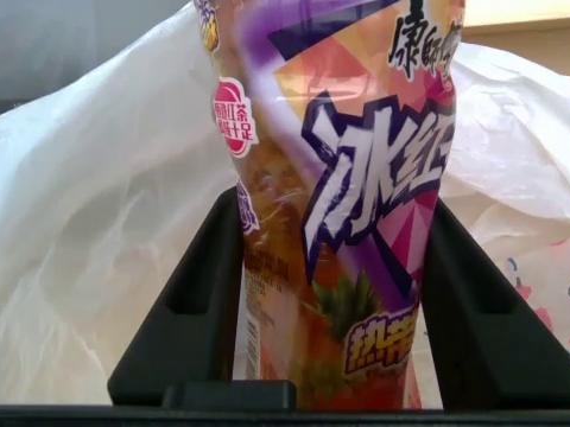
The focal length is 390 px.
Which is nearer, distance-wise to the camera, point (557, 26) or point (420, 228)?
point (420, 228)

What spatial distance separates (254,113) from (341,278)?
4.1 centimetres

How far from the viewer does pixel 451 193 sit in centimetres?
23.0

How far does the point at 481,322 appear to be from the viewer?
0.077 m

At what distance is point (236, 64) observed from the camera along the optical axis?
0.076m

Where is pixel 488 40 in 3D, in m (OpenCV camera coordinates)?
(0.191, -0.162, 0.353)

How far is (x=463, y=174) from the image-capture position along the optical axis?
0.218 metres

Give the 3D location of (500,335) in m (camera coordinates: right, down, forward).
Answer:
(0.042, 0.024, 0.074)

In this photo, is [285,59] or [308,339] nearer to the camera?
[285,59]

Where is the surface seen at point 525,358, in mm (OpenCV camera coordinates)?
(44, 27, 69)

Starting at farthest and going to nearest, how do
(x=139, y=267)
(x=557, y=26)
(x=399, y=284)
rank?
(x=557, y=26)
(x=139, y=267)
(x=399, y=284)

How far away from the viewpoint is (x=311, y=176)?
78 millimetres

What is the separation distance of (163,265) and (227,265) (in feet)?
0.296

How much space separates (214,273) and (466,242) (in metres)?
0.064

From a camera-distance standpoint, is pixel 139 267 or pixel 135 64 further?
pixel 139 267

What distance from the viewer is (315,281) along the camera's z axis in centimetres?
8.8

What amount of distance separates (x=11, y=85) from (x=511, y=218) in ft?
1.540

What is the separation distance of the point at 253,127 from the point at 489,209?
200 mm

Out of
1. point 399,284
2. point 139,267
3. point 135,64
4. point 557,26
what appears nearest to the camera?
point 399,284

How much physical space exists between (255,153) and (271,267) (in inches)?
1.13

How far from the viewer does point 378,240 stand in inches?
3.35

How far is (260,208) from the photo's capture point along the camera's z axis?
3.50 inches

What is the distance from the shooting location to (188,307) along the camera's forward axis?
0.085m
